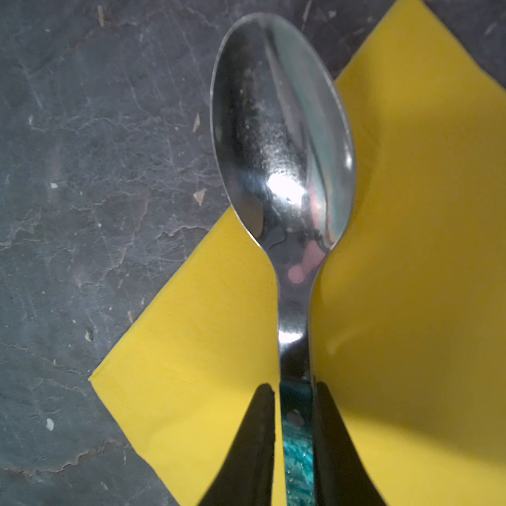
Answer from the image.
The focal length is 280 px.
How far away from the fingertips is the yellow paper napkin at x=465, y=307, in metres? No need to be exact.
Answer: 0.06 metres.
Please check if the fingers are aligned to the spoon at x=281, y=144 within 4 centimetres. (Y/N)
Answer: N.
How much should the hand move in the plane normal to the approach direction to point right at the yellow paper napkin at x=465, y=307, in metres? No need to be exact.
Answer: 0.05 metres right, then 0.03 metres up.
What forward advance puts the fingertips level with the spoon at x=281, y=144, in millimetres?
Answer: 16 millimetres.
